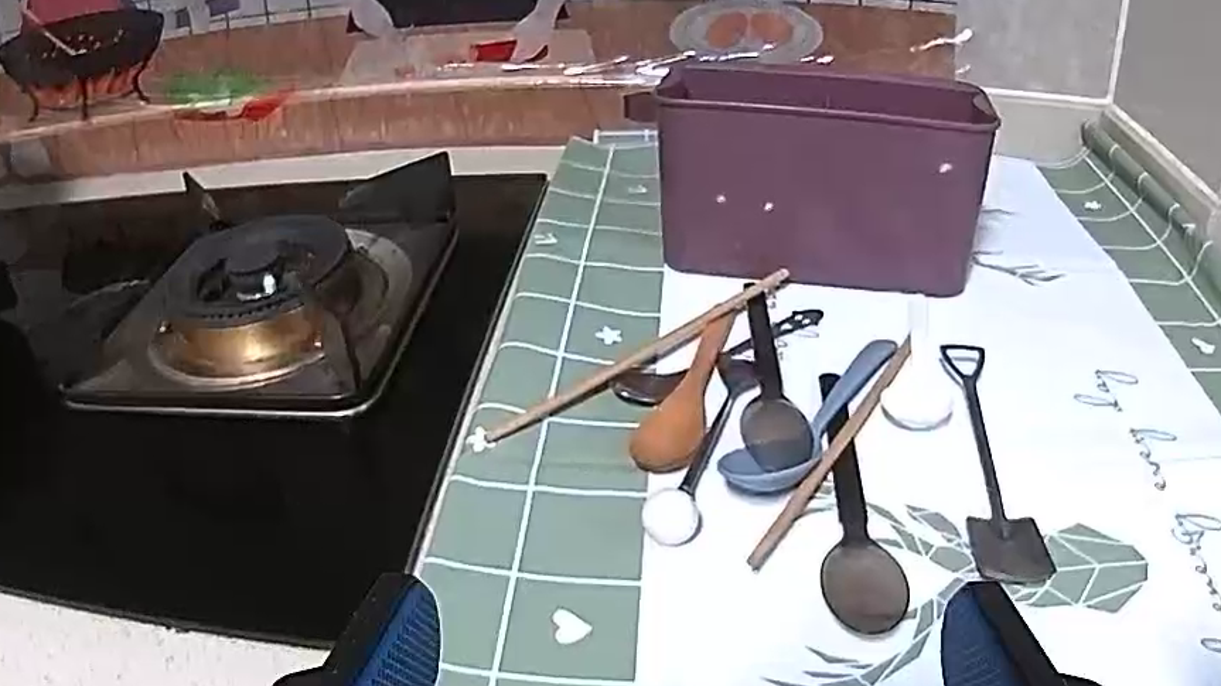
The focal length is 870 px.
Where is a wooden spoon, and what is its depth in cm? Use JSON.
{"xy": [664, 444], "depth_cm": 37.5}
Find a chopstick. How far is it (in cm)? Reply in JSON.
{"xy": [892, 367], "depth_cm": 43.3}
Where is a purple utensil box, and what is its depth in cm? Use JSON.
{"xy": [828, 176], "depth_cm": 46.3}
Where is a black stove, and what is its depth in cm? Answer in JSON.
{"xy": [191, 405], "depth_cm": 39.1}
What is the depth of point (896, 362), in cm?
43.6
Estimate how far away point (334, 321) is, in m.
0.448
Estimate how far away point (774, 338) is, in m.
0.456
